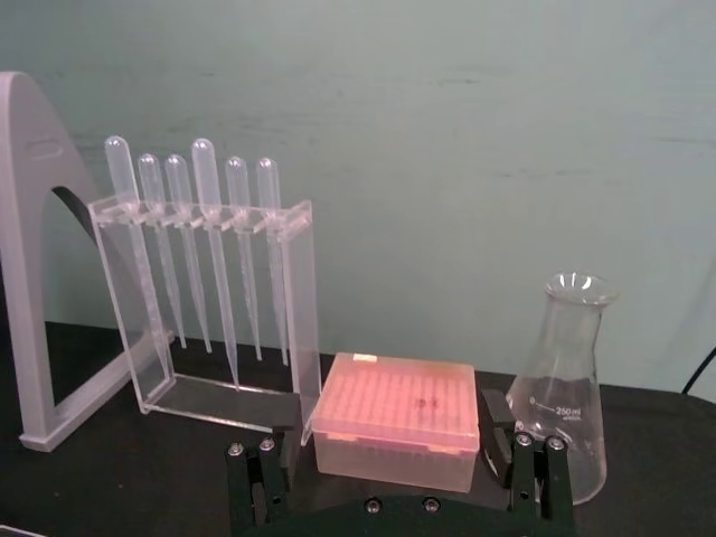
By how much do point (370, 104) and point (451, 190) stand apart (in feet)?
0.57

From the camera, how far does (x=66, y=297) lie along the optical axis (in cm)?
90.7

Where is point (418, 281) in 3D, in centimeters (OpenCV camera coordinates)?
(10.3, 2.0, 73.7)

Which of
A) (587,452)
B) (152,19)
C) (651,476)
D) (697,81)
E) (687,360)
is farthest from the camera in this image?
(687,360)

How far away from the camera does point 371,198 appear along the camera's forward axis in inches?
27.31

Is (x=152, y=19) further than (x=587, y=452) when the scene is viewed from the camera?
Yes

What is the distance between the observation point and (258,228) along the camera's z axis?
11.68 inches

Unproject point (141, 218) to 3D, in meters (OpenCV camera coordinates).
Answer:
(-0.155, -0.036, 0.314)

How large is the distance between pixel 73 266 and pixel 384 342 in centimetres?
63.3

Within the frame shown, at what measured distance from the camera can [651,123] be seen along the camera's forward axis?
1.896 ft

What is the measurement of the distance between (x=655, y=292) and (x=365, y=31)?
57.9 cm

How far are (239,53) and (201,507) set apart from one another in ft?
1.95

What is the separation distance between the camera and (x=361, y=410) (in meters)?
0.32

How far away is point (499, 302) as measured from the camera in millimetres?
725

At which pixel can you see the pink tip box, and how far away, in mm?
(399, 420), 306 mm

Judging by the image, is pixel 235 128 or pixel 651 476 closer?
pixel 651 476

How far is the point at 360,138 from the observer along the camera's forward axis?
658 mm

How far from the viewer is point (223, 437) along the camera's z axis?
0.36 m
